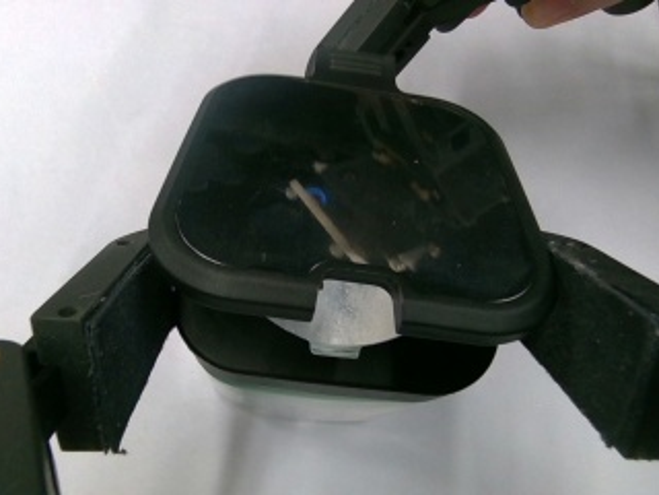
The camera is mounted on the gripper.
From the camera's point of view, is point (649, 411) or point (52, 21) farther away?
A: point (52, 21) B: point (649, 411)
A
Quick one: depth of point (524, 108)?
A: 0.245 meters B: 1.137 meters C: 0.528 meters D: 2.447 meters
A
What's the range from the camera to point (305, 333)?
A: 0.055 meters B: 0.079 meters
B
